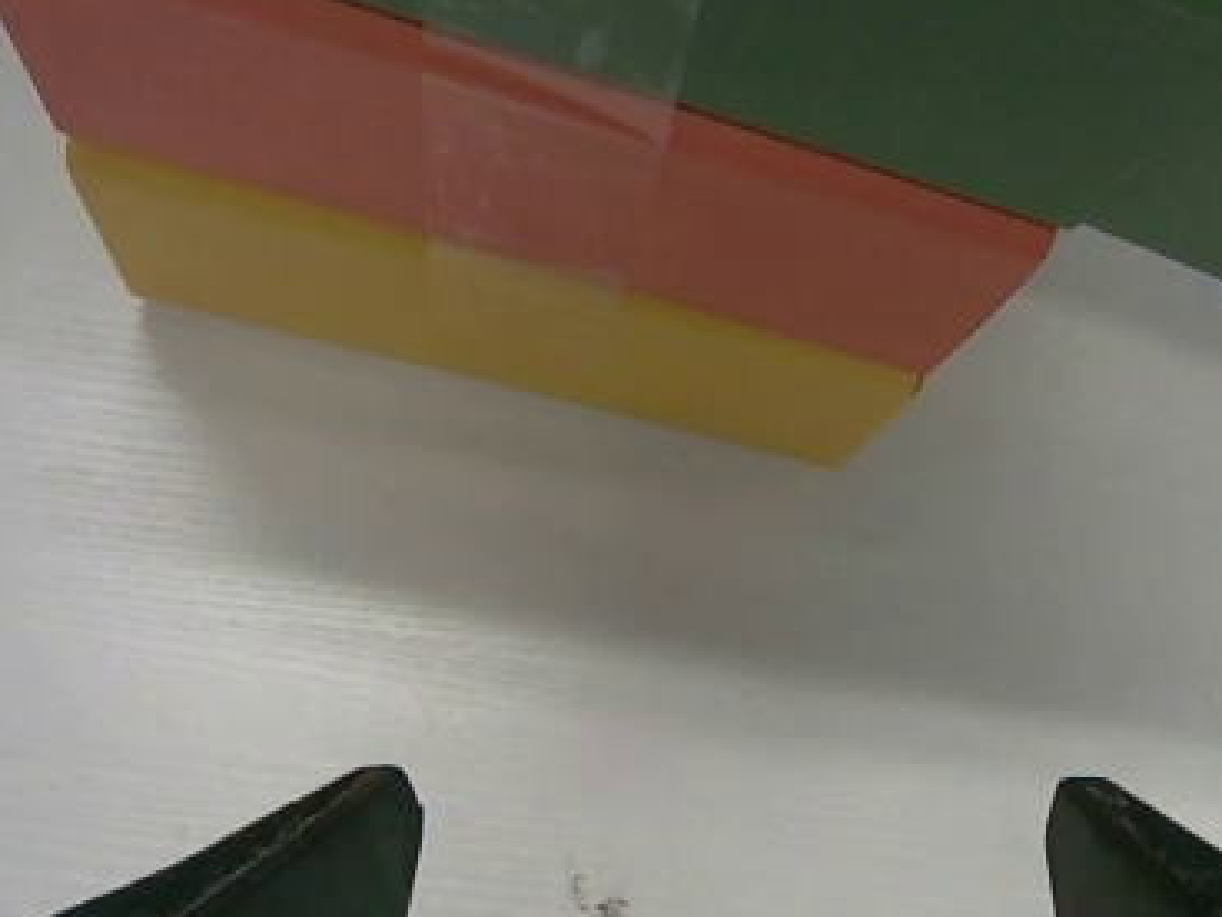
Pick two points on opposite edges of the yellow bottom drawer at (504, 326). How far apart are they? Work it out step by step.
Physical size ≈ 19.1 cm
Edge pixels: (90, 213), (878, 428)
Size in pixels = √((878 − 90)² + (428 − 213)²) = 817 px
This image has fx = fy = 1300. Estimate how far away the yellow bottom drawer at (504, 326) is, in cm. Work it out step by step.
Distance = focal length × physical size ÷ size in pixels = 1300 × 19.1 ÷ 817 = 30.4 cm
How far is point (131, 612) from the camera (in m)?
0.32
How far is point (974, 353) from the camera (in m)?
0.40
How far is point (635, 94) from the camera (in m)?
0.22
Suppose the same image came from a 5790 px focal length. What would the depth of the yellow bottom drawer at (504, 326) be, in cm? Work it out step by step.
Distance = focal length × physical size ÷ size in pixels = 5790 × 19.1 ÷ 817 = 135.4 cm
